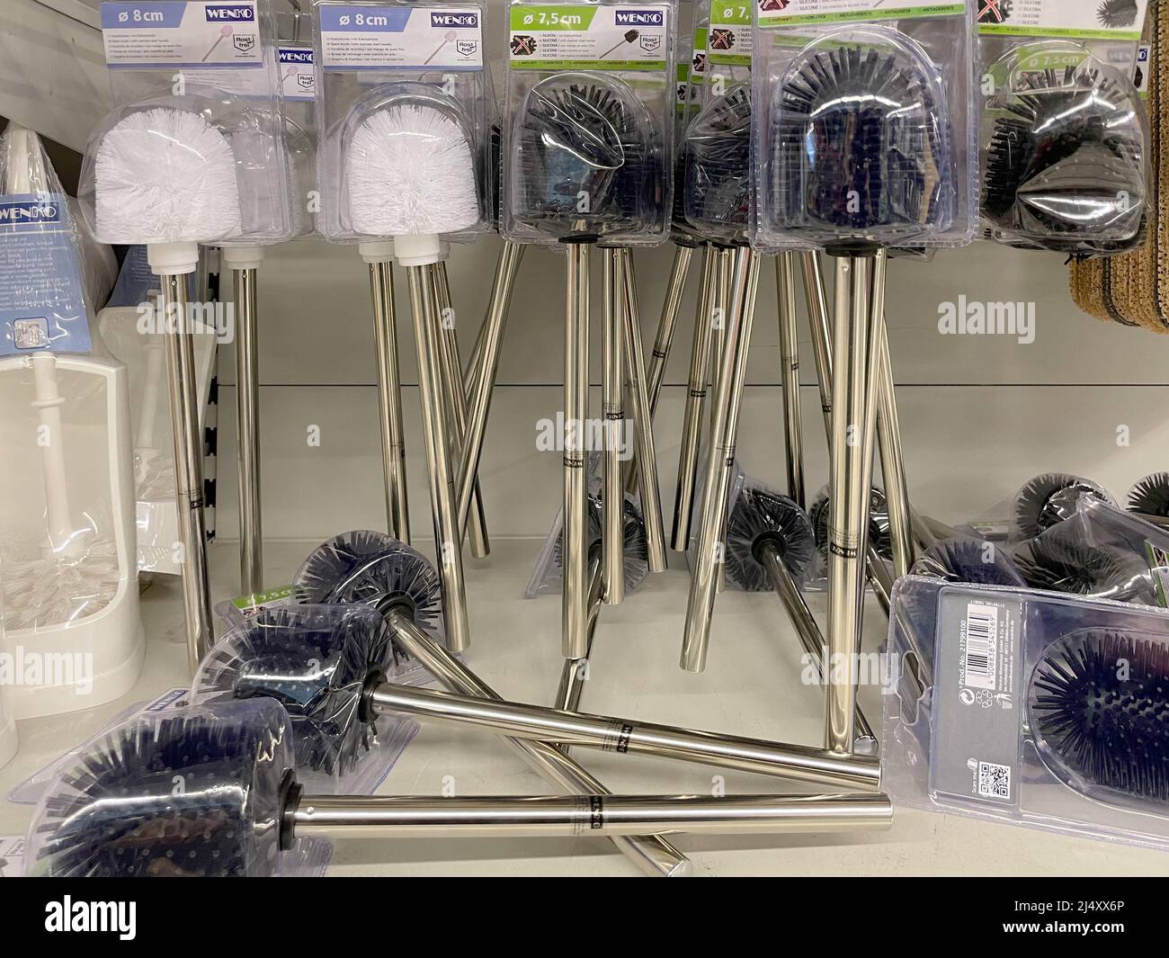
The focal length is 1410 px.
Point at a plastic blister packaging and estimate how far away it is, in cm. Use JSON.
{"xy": [168, 814], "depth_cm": 57.1}
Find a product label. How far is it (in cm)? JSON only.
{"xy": [977, 697], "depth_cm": 68.1}
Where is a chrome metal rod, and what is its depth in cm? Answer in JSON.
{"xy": [589, 814], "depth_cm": 66.8}
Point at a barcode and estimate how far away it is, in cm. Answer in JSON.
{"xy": [981, 647], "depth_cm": 68.4}
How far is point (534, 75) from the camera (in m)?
0.77
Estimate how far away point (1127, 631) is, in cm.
66.4
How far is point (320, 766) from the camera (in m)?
0.69
